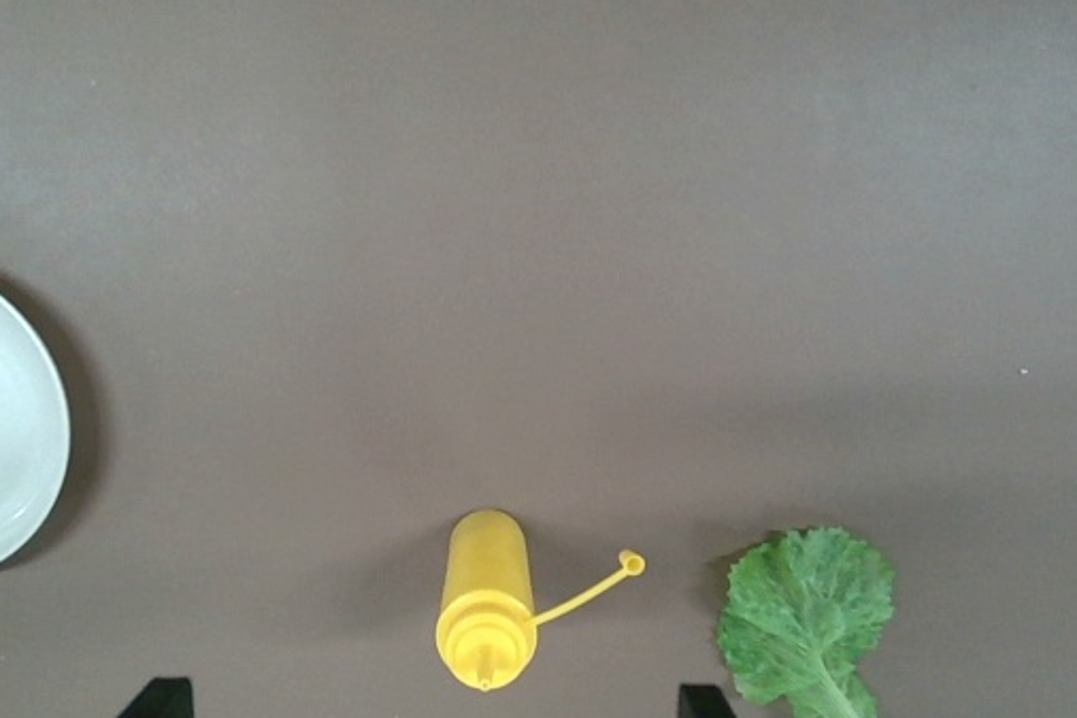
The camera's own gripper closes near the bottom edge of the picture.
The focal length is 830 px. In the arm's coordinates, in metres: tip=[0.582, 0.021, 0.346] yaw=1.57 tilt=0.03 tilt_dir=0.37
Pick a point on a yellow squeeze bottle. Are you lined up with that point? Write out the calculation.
Yellow squeeze bottle: at (488, 623)
Spot straight below the gripper: (468, 420)
Error right in the picture ≈ 0.010 m
Error up in the picture ≈ -0.070 m
Picture right, in the arm's axes = (cos(yaw), sin(yaw)) = (cos(1.57), sin(1.57)) = (0.001, 1.000)
Picture up, in the arm's axes = (-sin(yaw), cos(yaw)) = (-1.000, 0.001)
Move = error right * picture right + error up * picture up = 0.010 * (0.001, 1.000) + (-0.070) * (-1.000, 0.001) = (0.070, 0.010) m
Goal = tip + move = (0.582, 0.021) + (0.070, 0.010) = (0.652, 0.031) m
Distance to move = sqrt(0.070^2 + 0.010^2) = 0.071 m
Lined up (within 0.02 m)? 0.071 >= 0.02, so no
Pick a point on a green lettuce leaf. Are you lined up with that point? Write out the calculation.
Green lettuce leaf: at (812, 595)
Spot straight below the gripper: (468, 420)
Error right in the picture ≈ 0.213 m
Error up in the picture ≈ -0.112 m
Picture right, in the arm's axes = (cos(yaw), sin(yaw)) = (cos(1.57), sin(1.57)) = (0.001, 1.000)
Picture up, in the arm's axes = (-sin(yaw), cos(yaw)) = (-1.000, 0.001)
Move = error right * picture right + error up * picture up = 0.213 * (0.001, 1.000) + (-0.112) * (-1.000, 0.001) = (0.112, 0.213) m
Goal = tip + move = (0.582, 0.021) + (0.112, 0.213) = (0.694, 0.234) m
Distance to move = sqrt(0.112^2 + 0.213^2) = 0.241 m
Lined up (within 0.02 m)? 0.241 >= 0.02, so no
